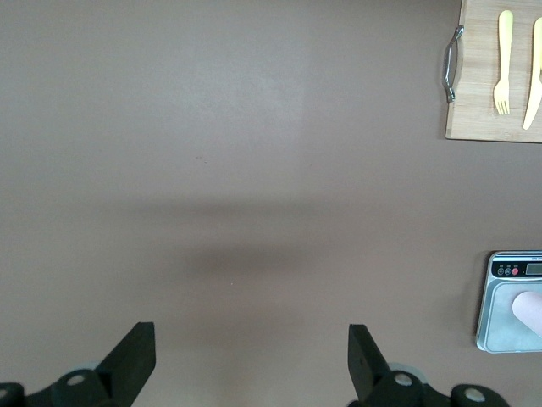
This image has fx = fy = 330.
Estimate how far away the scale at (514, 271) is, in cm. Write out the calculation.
Physical size ≈ 19.7 cm
Edge pixels: (509, 251), (509, 352)
Size in the image = 352 − 251 = 101 px
Distance = focal length × physical size / size in the image = 330 × 19.7 / 101 = 64.4 cm
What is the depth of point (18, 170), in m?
0.505
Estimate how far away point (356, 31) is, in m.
0.515
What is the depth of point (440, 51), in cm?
53.4
